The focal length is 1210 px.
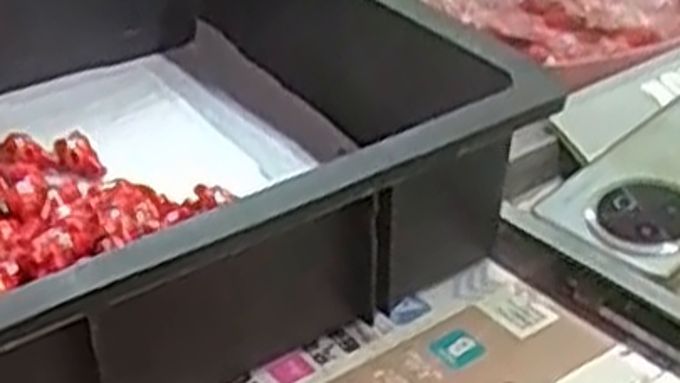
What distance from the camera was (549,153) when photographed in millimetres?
612

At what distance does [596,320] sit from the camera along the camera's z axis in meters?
0.518

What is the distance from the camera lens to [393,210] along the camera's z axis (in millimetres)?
475

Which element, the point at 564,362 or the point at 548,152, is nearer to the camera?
the point at 564,362

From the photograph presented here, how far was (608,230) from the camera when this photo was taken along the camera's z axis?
54.8 centimetres

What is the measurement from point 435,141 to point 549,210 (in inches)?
4.25

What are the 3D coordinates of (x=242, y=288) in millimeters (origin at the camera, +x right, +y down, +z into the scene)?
(-36, 36, 446)

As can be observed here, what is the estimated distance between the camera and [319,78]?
730mm

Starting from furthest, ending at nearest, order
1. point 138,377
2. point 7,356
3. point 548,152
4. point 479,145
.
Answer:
point 548,152, point 479,145, point 138,377, point 7,356

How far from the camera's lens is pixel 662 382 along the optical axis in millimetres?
487

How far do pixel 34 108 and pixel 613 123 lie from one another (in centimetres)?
31.5

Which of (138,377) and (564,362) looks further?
(564,362)

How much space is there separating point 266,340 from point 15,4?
0.277 meters

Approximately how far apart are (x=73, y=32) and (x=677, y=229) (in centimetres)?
34.6

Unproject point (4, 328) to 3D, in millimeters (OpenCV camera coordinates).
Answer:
(-110, 45, 389)

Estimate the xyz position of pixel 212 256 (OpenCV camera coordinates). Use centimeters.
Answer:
(-4.5, 2.3, 42.6)

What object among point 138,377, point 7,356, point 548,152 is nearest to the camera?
point 7,356

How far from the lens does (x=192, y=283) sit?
16.81 inches

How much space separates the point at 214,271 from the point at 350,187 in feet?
0.202

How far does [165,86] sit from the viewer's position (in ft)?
2.337

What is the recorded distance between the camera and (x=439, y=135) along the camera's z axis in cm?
47.3

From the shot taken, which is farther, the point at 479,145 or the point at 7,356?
the point at 479,145
